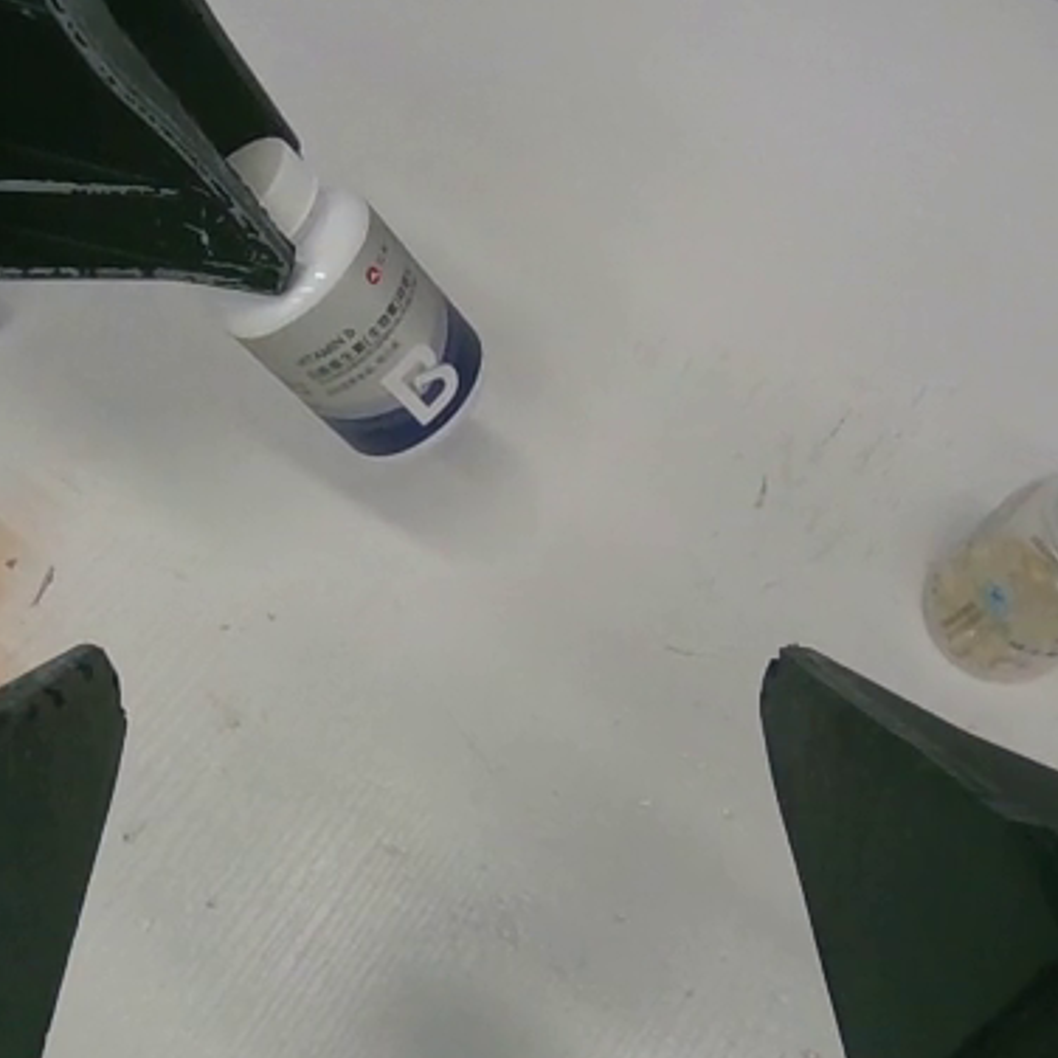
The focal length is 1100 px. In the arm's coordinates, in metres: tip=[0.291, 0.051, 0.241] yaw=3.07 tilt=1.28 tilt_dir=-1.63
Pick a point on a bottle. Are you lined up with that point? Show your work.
Bottle: at (367, 336)
Where the gripper would land, going straight down: (481, 858)
Gap right in the image ≈ -0.026 m
Gap up in the image ≈ 0.118 m
Image right, in the arm's axes = (cos(yaw), sin(yaw)) = (cos(3.07), sin(3.07)) = (-0.997, 0.072)
Image up, in the arm's axes = (-sin(yaw), cos(yaw)) = (-0.072, -0.997)
Move = gap right × image right + gap up × image up = -0.026 × (-0.997, 0.072) + 0.118 × (-0.072, -0.997) = (0.017, -0.120) m
Target = tip + move = (0.291, 0.051) + (0.017, -0.120) = (0.308, -0.069) m
Length of the move = √(0.017² + (-0.120)²) = 0.121 m
Lined up (within 0.02 m)? 0.121 ≥ 0.02, so no
